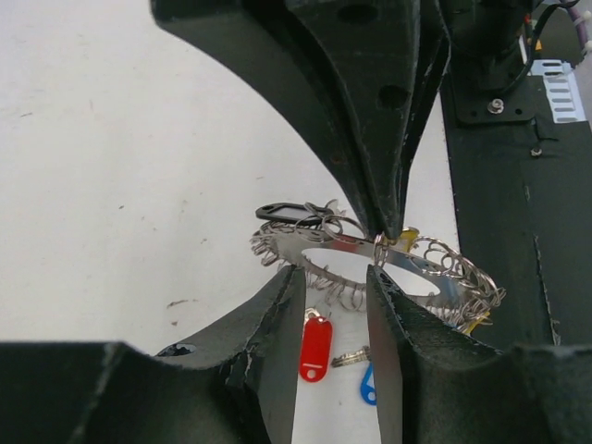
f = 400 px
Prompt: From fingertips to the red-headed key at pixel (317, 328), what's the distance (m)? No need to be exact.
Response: My estimate: 0.16 m.

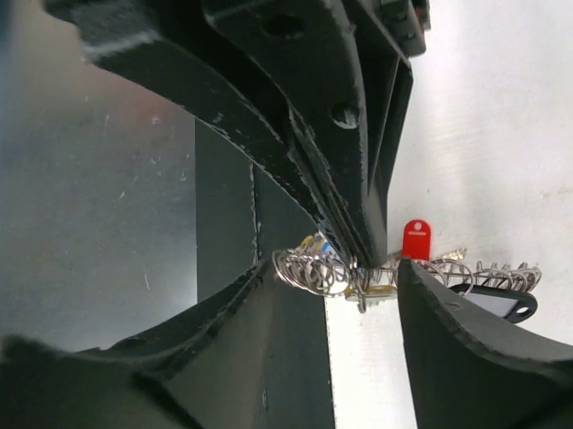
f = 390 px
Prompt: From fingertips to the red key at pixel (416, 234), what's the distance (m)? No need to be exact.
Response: My estimate: 0.17 m.

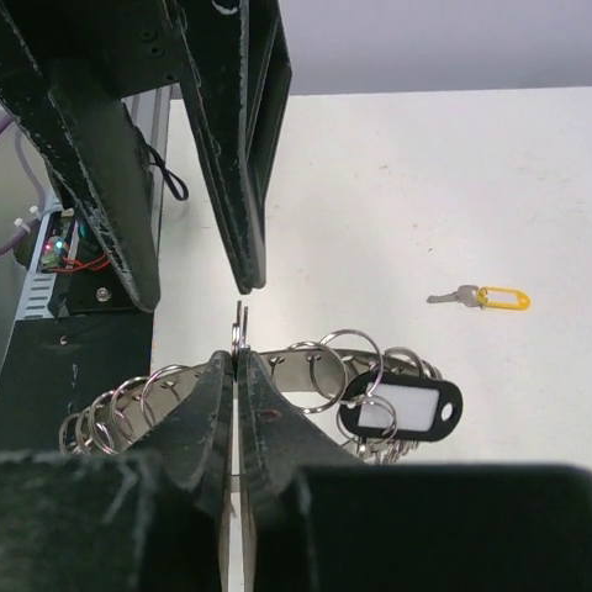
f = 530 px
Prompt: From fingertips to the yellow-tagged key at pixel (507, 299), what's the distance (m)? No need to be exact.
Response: My estimate: 0.42 m.

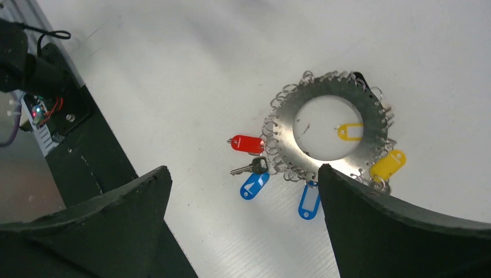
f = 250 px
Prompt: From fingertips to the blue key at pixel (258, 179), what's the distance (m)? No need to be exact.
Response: My estimate: 0.18 m.

